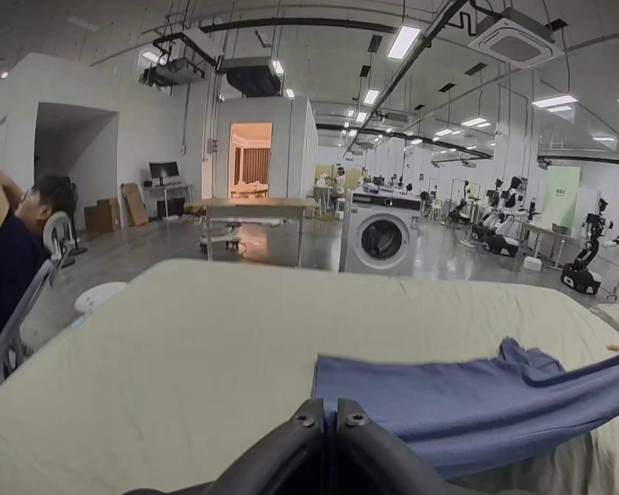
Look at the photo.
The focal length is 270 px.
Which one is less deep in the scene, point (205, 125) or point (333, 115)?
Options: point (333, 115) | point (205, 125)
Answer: point (205, 125)
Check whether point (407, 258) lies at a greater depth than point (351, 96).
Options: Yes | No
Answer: No
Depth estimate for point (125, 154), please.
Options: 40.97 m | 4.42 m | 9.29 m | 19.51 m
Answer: 4.42 m
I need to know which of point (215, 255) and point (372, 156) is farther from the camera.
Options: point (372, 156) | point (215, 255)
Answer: point (372, 156)
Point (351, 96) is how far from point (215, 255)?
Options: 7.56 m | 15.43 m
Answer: 7.56 m
